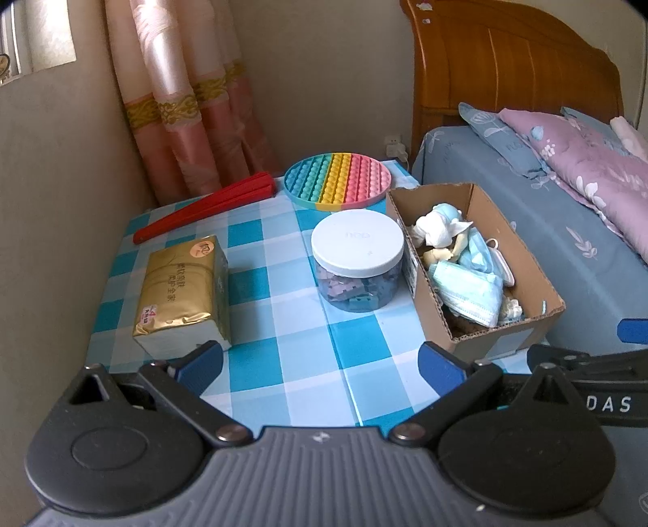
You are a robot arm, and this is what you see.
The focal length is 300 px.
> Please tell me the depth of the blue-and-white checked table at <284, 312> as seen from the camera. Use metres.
The blue-and-white checked table at <284, 312> sits 0.342 metres from the camera.
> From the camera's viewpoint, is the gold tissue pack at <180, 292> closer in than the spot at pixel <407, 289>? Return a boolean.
True
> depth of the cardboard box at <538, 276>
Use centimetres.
The estimated depth of the cardboard box at <538, 276> from the camera is 26.2 centimetres.
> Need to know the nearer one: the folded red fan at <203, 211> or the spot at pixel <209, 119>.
From the camera's viewpoint, the closer of the folded red fan at <203, 211> and the spot at pixel <209, 119> is the folded red fan at <203, 211>.
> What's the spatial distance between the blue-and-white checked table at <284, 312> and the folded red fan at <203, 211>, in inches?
The estimated distance from the folded red fan at <203, 211> to the blue-and-white checked table at <284, 312> is 10.5 inches.
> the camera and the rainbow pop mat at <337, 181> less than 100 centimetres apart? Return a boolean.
True
